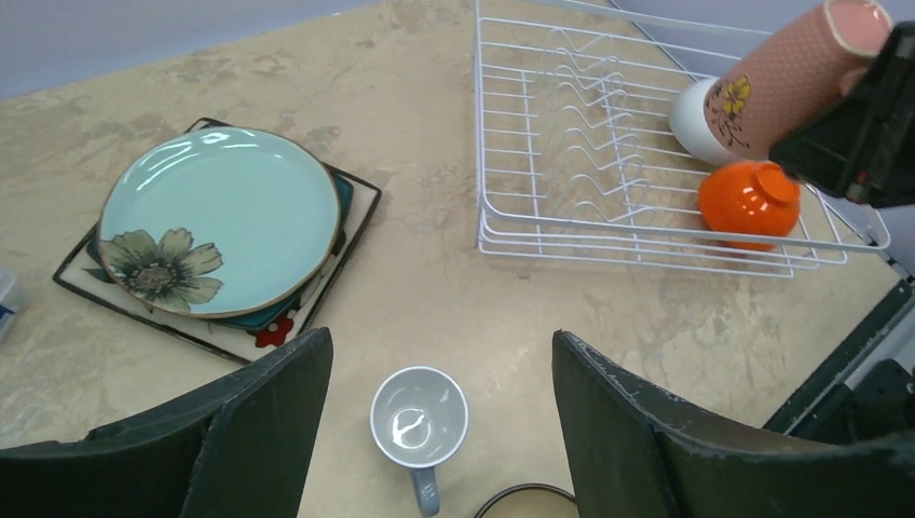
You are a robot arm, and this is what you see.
1. Suppose the arm on whichever side of the frame is closer handles the square flower-patterned plate located at [240, 344]. Is that the left-side arm?
Yes
2. From the viewpoint of someone looking out from the camera, is the teal plate located at [210, 250] on their left or right?
Left
3. If I add a logo on one half, which half makes it overlap the teal plate located at [210, 250], right or left?
Left
4. After a horizontal flip of this frame, like a selfie preview, where would the square flower-patterned plate located at [240, 344] appear: right or left?
Right
